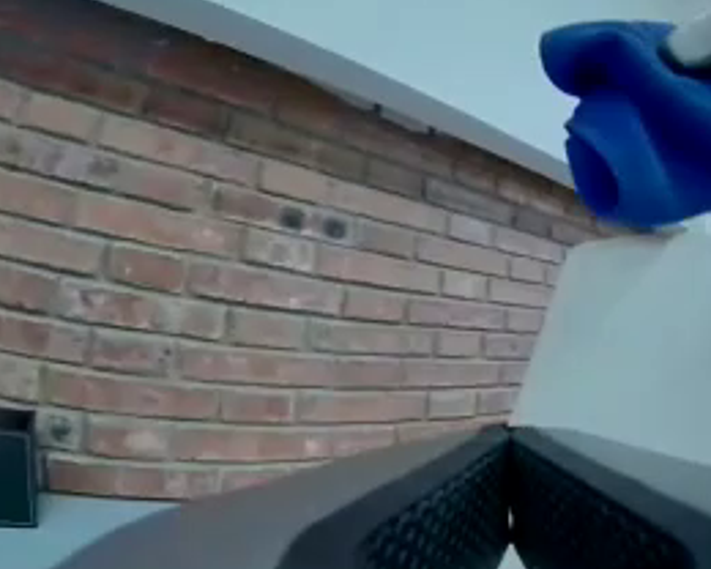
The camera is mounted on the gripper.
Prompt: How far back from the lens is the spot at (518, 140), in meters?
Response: Approx. 0.726 meters.

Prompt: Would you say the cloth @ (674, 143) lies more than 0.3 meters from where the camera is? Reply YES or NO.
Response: NO.

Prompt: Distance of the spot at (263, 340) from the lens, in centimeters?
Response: Approx. 68.3 centimeters.

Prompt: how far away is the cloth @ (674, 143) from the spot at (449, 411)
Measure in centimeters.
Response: Approx. 74.9 centimeters.

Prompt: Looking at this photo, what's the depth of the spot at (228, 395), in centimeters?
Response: Approx. 66.1 centimeters.

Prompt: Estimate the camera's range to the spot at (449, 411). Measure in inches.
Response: Approx. 32.0 inches.

